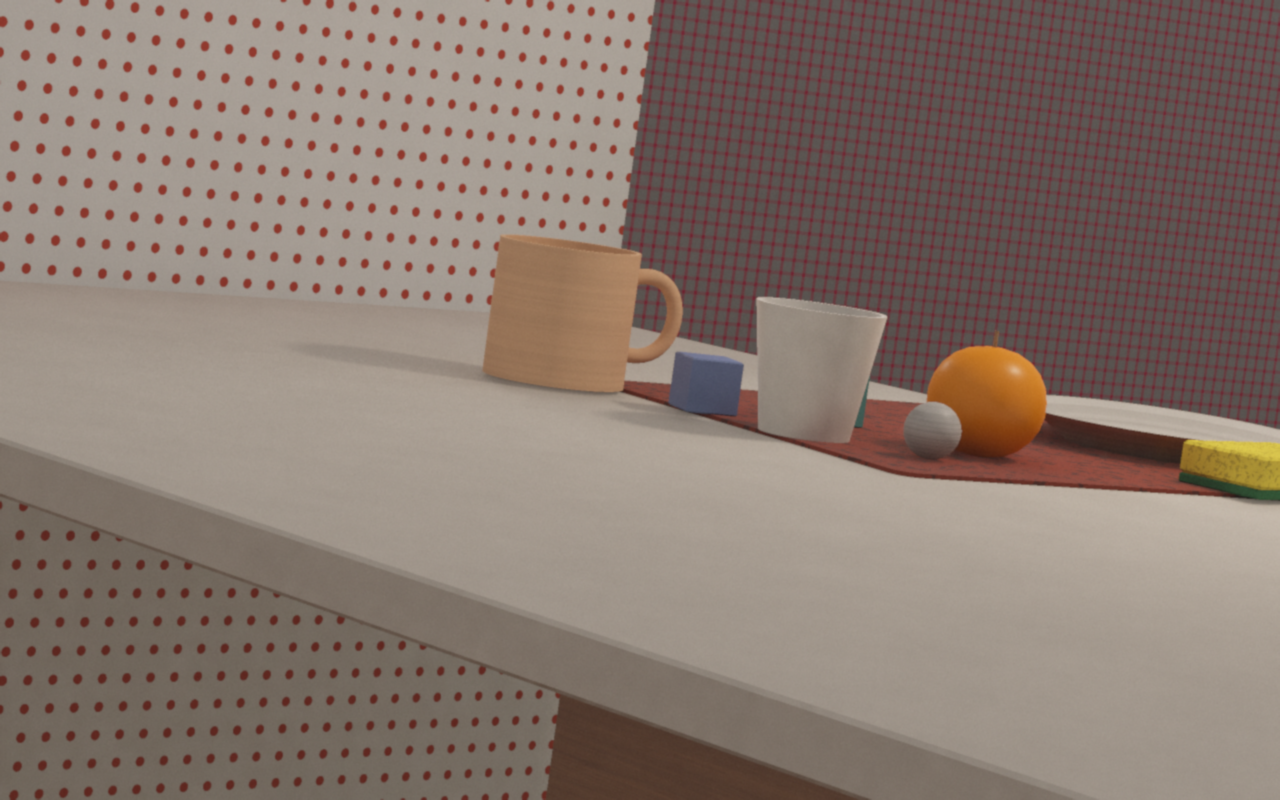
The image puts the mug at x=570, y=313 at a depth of 2.23 metres.
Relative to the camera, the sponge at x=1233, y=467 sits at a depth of 2.16 metres.
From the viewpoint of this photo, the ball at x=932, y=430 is 2.10 metres away.
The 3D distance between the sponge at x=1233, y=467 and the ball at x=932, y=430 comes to 0.20 metres.
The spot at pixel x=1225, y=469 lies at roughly 2.16 metres from the camera.
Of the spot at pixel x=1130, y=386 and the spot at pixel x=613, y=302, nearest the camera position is the spot at pixel x=613, y=302.
